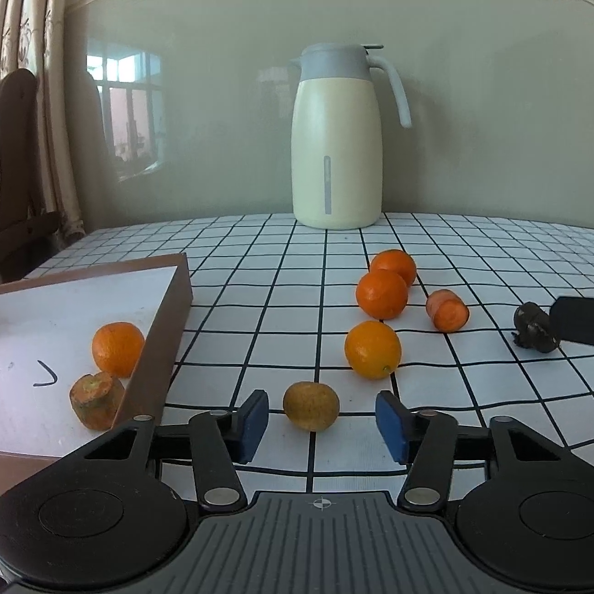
1. Suppose the image is cut down the middle and the two halves trade places. Would the part of the tray near (42, 347) then sit in the right-hand half?
yes
2. Comparing closeness to the camera, which of these claims is a mistake: the cream thermos jug is nearer or the orange near (372, 345) is nearer?
the cream thermos jug is nearer
